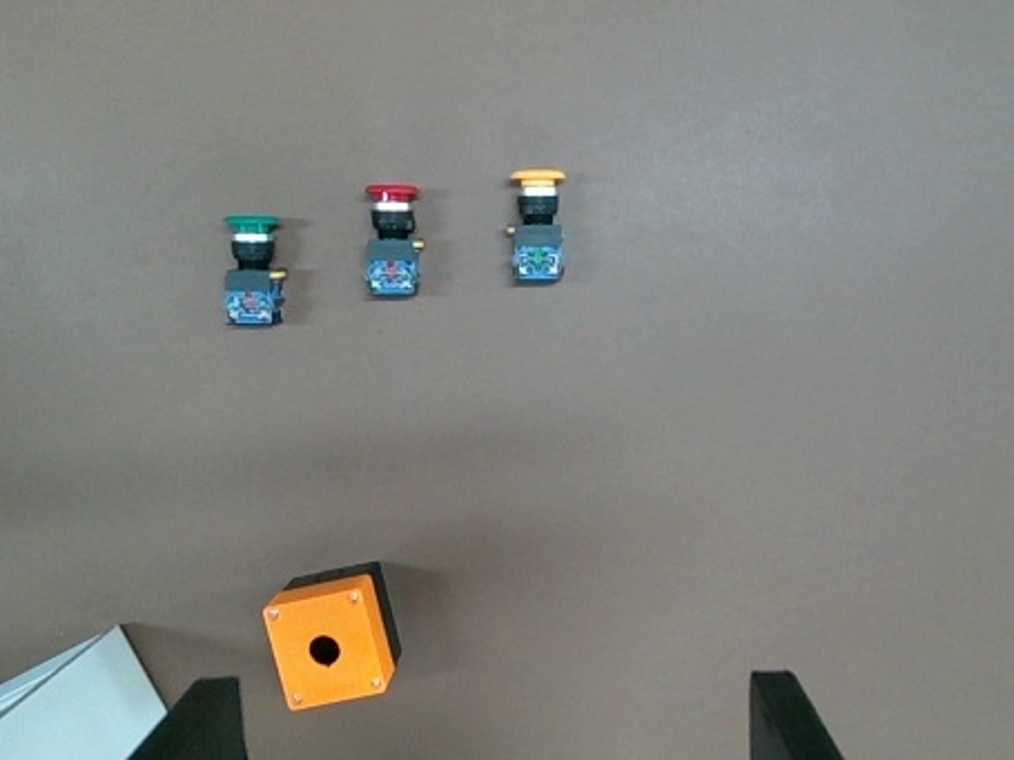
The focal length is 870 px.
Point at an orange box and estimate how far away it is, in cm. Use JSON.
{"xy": [333, 634], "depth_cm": 60.1}
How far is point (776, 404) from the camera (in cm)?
64.4
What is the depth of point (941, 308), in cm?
63.3
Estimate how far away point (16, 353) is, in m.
0.647
